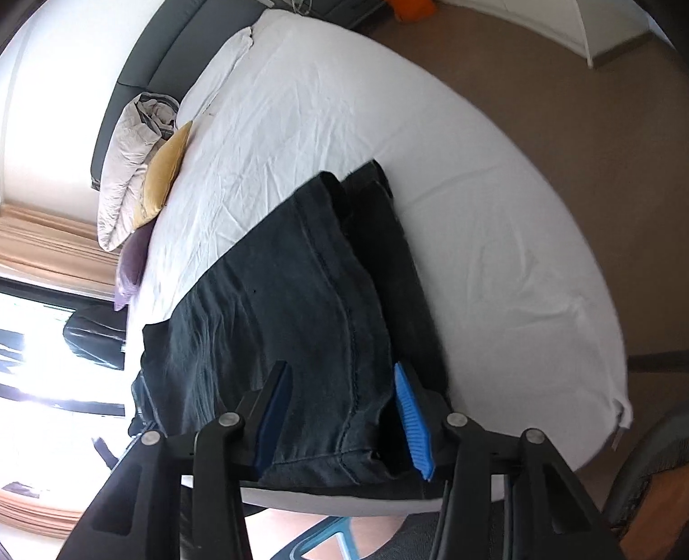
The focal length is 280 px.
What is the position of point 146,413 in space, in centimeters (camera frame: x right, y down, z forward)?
(-37.4, 24.5, 37.8)

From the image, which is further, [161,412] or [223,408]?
[161,412]

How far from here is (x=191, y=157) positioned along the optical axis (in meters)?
0.801

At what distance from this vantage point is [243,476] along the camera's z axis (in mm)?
58

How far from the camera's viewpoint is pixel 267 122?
13.35 inches

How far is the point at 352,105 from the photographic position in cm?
21.2

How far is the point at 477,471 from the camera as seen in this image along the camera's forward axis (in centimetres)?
5.0

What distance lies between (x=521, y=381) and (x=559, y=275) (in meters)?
0.050

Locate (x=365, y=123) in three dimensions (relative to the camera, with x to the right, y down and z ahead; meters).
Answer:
(0.017, -0.122, 0.193)

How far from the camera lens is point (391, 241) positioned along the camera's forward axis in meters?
0.148

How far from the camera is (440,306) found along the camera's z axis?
0.127 metres

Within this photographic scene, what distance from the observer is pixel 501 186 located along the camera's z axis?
12.2 centimetres

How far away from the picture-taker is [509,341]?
0.343 ft

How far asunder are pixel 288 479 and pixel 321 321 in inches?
4.32

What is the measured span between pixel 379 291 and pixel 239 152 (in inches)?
14.41

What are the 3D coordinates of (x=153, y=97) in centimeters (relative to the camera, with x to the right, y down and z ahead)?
(-120.5, -118.2, 116.2)

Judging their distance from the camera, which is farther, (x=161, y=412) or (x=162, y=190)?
(x=162, y=190)

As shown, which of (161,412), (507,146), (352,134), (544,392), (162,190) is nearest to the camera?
(544,392)

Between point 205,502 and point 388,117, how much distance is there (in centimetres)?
22.8

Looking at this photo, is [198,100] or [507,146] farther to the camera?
[198,100]

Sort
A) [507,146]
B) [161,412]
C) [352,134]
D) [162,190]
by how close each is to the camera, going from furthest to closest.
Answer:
[162,190] > [161,412] > [352,134] > [507,146]

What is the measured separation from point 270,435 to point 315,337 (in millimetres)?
85

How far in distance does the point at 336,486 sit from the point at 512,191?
0.187 metres
